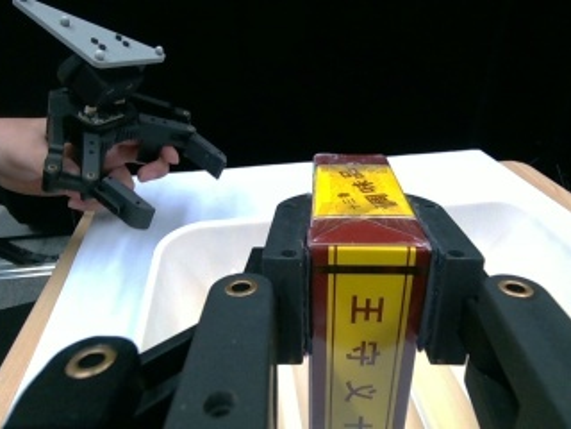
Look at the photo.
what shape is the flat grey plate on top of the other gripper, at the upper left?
roughly a triangle
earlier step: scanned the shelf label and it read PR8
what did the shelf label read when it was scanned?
it read PR8
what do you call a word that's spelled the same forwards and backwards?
it's called a palindrome, like "level".
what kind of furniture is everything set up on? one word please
table
Find the depth of the point at (446, 154). I need it in centimetres. Use a full sentence.
The point at (446, 154) appears at a camera distance of 50.7 centimetres.
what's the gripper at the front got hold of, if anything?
it's holding a dark red and yellow box with chinese characters on it.
how far the box at (361, 295) from the point at (429, 281)
I need it in centimetres. Use a full sentence.
The direct distance between the box at (361, 295) and the point at (429, 281) works out to 1.4 centimetres.
